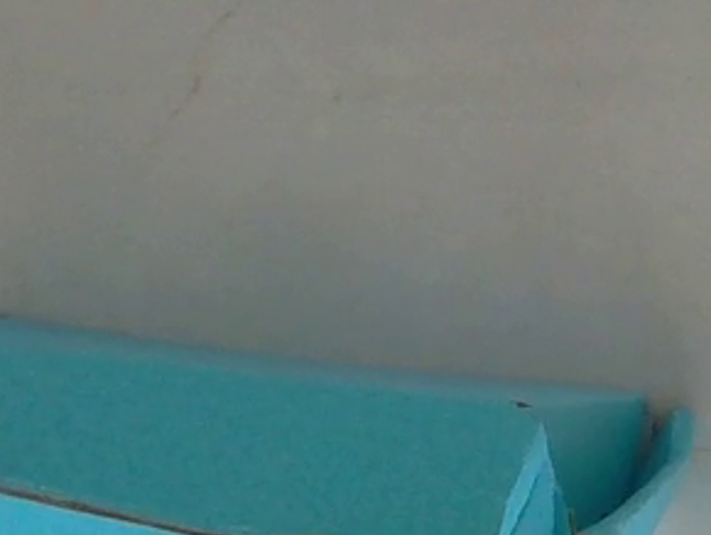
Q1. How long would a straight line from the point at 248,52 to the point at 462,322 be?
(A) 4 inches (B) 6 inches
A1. A

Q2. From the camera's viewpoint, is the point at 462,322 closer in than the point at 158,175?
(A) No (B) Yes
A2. B

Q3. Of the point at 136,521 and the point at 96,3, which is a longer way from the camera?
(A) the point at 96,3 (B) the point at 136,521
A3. A

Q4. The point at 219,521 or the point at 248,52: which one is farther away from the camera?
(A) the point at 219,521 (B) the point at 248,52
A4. B

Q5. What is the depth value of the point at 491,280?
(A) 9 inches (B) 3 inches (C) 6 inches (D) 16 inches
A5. A

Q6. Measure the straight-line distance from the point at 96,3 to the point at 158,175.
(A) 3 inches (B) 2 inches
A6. B

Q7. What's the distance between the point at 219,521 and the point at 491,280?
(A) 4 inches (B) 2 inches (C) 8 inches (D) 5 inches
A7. D

